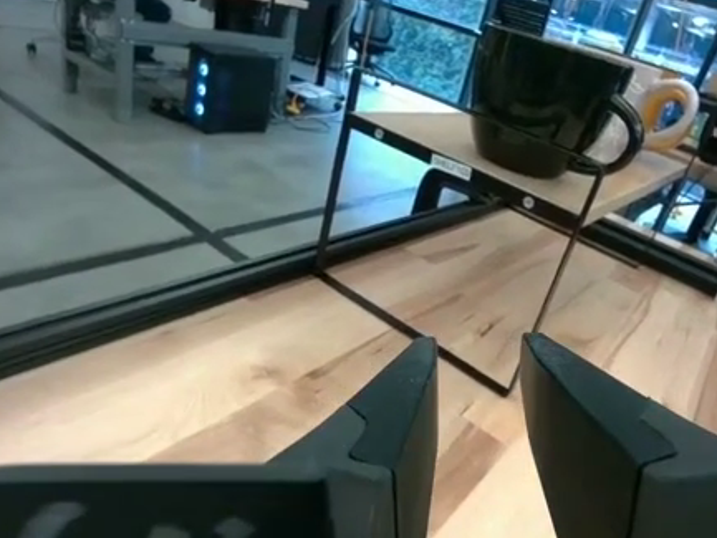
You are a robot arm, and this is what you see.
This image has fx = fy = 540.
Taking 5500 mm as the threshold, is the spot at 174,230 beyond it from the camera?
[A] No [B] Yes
A
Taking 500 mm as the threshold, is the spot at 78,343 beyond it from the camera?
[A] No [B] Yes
A
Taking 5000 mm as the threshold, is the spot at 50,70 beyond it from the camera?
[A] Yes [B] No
B
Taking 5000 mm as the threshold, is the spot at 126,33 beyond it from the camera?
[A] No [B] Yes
A
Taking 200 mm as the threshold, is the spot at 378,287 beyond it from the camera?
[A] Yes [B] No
A
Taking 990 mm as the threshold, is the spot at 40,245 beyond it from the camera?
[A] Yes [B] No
A
